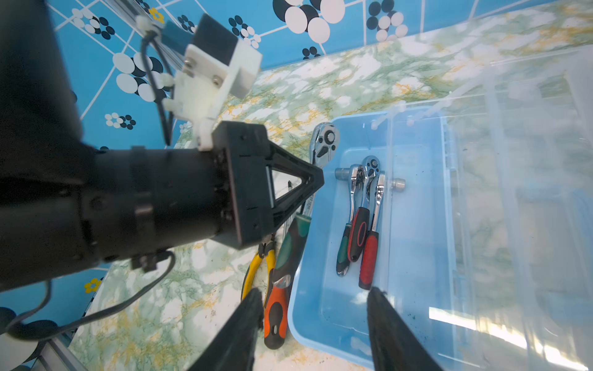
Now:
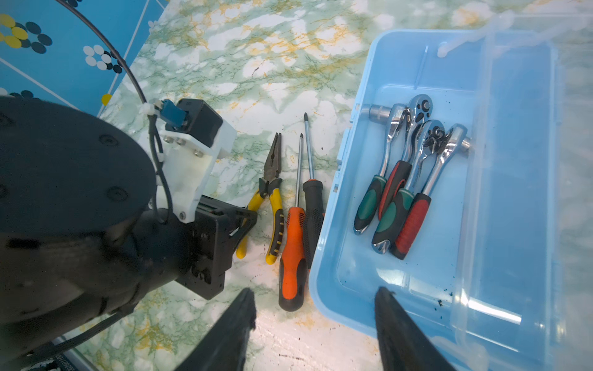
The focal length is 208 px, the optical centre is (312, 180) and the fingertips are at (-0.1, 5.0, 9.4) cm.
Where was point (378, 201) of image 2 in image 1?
[348, 244]
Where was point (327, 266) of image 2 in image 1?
[311, 304]
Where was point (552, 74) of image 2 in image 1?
[442, 136]
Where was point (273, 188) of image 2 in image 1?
[269, 249]
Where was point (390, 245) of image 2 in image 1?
[358, 278]
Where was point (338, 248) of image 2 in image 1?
[320, 288]
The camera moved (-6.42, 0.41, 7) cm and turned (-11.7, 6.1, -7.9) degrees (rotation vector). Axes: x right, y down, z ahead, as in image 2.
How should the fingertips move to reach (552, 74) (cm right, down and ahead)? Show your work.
In image 1: (442, 136)
Lens distortion: small
Corrected for the turn = (442, 136) rotated by (11.7, -6.1, 7.9) degrees = (427, 111)
Disparity in x = 427 − 552 = -125 px
Pixels from centre = 427 − 312 = 115 px
Depth = (focal length × move right − pixels from centre × move ahead) ÷ disparity = (208 × (-6.42) − 115 × 7) ÷ (-125) = (-1335.36 − 805) ÷ (-125) = -2140.36 ÷ (-125) = 17.1 cm
Right of the camera ≈ 19.8 cm
Down from the camera ≈ -8.3 cm
From the fingertips = (right, down, depth) − fingertips = (19.8, -8.3, 17.1) − (-0.1, 5.0, 9.4) = (19.9, -13.3, 7.7) cm
If I closed now, would that point be between the fingertips? no
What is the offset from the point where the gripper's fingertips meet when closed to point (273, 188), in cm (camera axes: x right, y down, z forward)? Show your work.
In image 1: (269, 249)
Lens distortion: small
Corrected for the turn = (269, 249) rotated by (11.7, -6.1, 7.9) degrees = (241, 198)
Disparity in x = 241 − 273 = -32 px
Pixels from centre = 241 − 312 = -71 px
Depth = (focal length × move right − pixels from centre × move ahead) ÷ disparity = (208 × (-6.42) − (-71) × 7) ÷ (-32) = (-1335.36 − (-497)) ÷ (-32) = -838.36 ÷ (-32) = 26.2 cm
Right of the camera = (x − centre x) × depth ÷ focal length = (273 − 312) × 26.2 ÷ 208 = -4.9 cm
Down from the camera = (y − centre y) × depth ÷ focal length = (188 − 180) × 26.2 ÷ 208 = 1.0 cm
From the fingertips = (right, down, depth) − fingertips = (-4.9, 1.0, 26.2) − (-0.1, 5.0, 9.4) = (-4.8, -4.0, 16.8) cm
If I closed now, would that point be between the fingertips? no
